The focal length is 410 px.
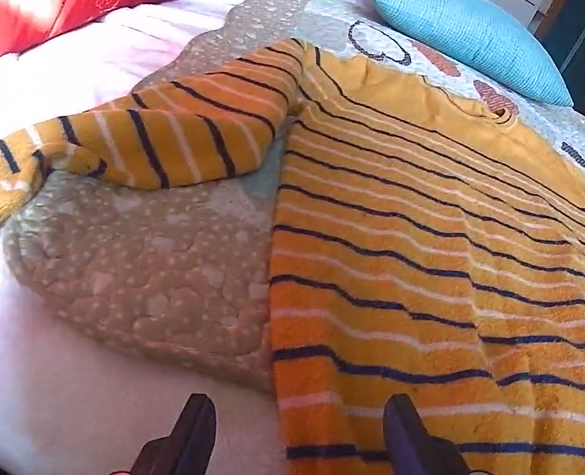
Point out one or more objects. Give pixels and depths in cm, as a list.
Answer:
- quilt (148,277): 18.4 cm
- blue pillow (471,33): 60.9 cm
- small yellow sweater (438,264): 24.5 cm

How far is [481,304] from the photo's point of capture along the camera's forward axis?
234mm

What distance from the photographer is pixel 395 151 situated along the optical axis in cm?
33.6

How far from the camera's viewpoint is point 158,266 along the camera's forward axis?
0.625ft

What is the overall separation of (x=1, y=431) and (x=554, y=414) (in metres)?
0.273

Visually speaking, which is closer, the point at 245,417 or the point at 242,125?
the point at 245,417

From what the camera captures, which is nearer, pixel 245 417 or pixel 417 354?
pixel 245 417

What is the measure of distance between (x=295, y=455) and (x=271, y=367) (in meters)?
0.041

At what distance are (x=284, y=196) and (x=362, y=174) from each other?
74 mm

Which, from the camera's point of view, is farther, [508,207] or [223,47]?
[223,47]

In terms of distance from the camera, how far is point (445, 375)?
0.605 feet

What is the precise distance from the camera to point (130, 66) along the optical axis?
348 mm

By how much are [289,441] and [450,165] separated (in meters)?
0.295

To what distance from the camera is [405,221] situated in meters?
0.266

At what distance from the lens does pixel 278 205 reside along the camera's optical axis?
24.6 centimetres

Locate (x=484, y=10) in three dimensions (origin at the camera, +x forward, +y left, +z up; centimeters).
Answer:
(60.7, -34.6, 43.8)

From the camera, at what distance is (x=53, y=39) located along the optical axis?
37.1 cm

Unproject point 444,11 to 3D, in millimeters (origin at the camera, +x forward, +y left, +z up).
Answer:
(597, -258, 407)
